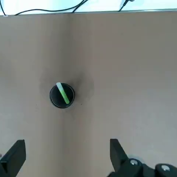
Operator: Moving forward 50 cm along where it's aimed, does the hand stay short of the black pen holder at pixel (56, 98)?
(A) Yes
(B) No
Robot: (B) No
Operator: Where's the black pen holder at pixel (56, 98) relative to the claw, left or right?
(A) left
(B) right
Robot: (A) left
